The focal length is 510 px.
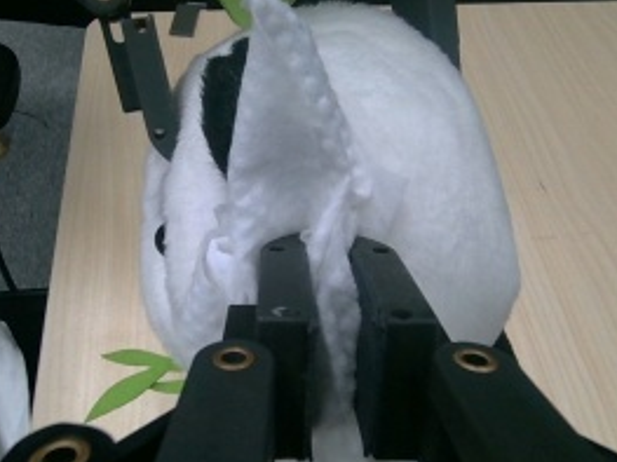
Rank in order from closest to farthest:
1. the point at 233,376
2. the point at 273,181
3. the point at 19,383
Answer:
the point at 233,376
the point at 273,181
the point at 19,383

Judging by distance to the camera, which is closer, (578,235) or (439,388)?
(439,388)

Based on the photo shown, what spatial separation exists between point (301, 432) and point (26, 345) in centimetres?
43.7

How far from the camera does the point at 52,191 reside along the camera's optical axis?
1.123 metres

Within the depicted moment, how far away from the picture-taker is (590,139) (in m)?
0.422

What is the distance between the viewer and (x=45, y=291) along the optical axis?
0.500 m

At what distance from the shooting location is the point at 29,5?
3.737 ft

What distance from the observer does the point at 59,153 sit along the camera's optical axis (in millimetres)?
1188

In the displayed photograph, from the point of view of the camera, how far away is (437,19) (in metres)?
0.151

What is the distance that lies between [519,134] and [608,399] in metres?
0.208

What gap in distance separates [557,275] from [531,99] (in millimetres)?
171

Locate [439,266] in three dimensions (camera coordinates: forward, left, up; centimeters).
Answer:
(11.0, -2.8, -0.8)

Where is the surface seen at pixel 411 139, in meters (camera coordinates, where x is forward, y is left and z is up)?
(0.113, -0.022, 0.020)

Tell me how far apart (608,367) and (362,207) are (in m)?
0.285

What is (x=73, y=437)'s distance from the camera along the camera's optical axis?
0.182 ft

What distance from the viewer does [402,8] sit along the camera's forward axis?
15.9cm

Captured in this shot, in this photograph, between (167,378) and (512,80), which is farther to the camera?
(512,80)

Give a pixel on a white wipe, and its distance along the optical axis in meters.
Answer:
(285, 109), 0.088 meters
